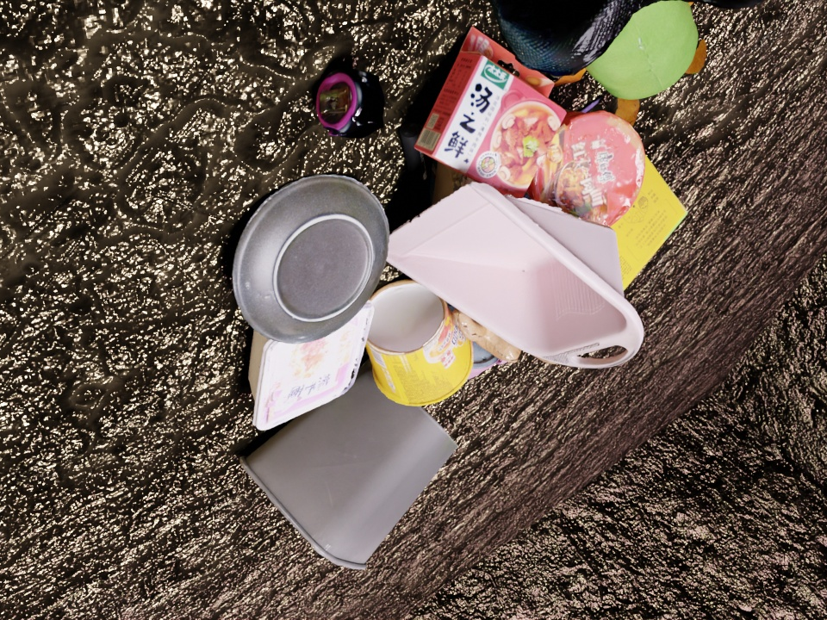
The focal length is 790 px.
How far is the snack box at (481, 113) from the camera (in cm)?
76.0
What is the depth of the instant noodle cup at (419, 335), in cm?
98.9
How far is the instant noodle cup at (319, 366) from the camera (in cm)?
90.1
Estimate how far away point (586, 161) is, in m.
0.846
